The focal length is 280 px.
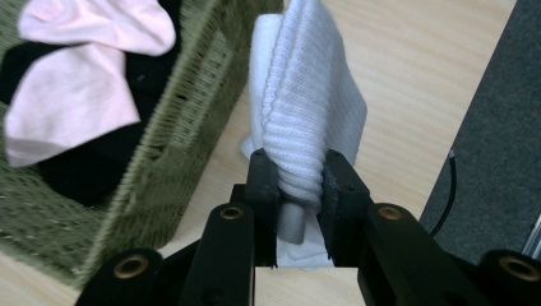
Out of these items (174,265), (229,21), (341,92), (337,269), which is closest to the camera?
(174,265)

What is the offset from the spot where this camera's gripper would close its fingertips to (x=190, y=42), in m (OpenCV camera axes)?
(-0.051, -0.066, 0.036)

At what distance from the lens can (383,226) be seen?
0.218 ft

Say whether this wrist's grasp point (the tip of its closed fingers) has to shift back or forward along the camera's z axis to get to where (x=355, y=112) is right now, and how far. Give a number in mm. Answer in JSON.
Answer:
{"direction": "forward", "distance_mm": 52}

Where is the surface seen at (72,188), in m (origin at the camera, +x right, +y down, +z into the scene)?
(-0.181, 0.032, 0.252)

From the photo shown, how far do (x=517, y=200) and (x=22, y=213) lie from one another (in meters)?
1.16

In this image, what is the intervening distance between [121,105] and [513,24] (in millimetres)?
1181

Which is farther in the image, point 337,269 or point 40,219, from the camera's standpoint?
point 337,269

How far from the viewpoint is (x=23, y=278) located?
0.892 ft

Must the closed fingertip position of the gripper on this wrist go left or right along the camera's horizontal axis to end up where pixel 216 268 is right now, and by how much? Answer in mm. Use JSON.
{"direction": "left", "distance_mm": 19}

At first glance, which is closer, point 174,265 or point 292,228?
point 174,265

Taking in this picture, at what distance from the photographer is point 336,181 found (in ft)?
0.27

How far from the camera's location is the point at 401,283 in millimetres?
51

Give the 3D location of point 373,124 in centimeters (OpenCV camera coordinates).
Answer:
(9.6, -2.6, 25.7)

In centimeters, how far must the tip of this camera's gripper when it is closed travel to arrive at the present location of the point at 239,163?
15.5

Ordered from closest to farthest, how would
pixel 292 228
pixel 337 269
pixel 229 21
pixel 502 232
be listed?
pixel 292 228 → pixel 229 21 → pixel 337 269 → pixel 502 232

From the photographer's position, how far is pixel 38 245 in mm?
162

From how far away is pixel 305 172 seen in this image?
9.3cm

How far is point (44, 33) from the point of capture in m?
0.27

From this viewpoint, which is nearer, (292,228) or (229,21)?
(292,228)

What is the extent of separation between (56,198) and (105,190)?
0.122ft

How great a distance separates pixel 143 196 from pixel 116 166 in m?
0.12

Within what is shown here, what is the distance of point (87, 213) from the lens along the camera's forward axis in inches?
9.32

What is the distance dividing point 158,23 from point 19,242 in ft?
0.67

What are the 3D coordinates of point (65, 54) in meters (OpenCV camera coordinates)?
(-0.178, -0.086, 0.239)

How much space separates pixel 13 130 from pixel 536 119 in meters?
1.25

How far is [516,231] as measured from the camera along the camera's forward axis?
85.6 centimetres
